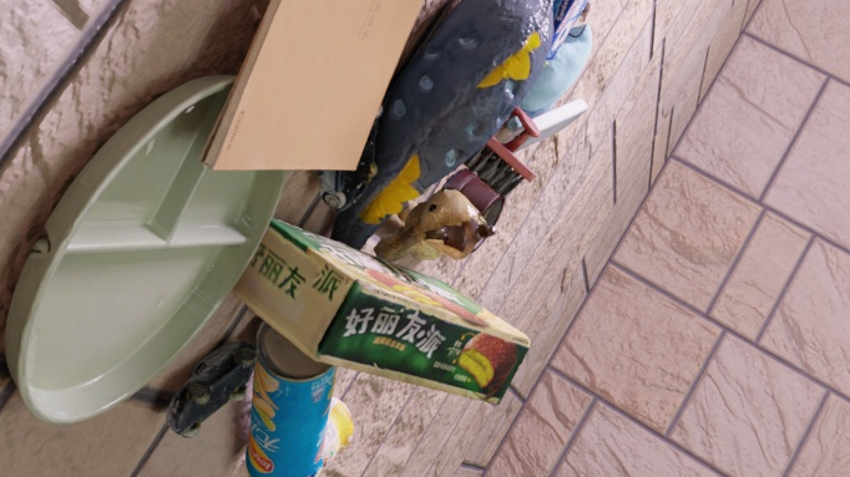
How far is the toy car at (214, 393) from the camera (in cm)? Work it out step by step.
Opposite edges: (168, 424), (254, 346)
Physical size across the line of sight ≈ 8.6 cm
Apparent size = √((254 - 168)² + (424 - 346)²) = 116 px
Focal length ≈ 1140 px
Depth = focal length · physical size / apparent size = 1140 · 8.6 / 116 = 84.5 cm
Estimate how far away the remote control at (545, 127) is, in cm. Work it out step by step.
Opposite edges: (493, 143), (584, 99)
Physical size across the line of sight ≈ 11.6 cm
Apparent size = √((584 - 493)² + (143 - 99)²) = 101 px
Depth = focal length · physical size / apparent size = 1140 · 11.6 / 101 = 130.9 cm
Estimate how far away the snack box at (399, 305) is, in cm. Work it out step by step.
Opposite edges: (245, 269), (516, 372)
Physical size across the line of sight ≈ 22.0 cm
Apparent size = √((516 - 245)² + (372 - 269)²) = 290 px
Depth = focal length · physical size / apparent size = 1140 · 22.0 / 290 = 86.5 cm
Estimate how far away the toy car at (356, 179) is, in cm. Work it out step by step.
Opposite edges: (379, 112), (334, 210)
Physical size across the line of sight ≈ 8.1 cm
Apparent size = √((379 - 334)² + (210 - 112)²) = 108 px
Depth = focal length · physical size / apparent size = 1140 · 8.1 / 108 = 85.5 cm
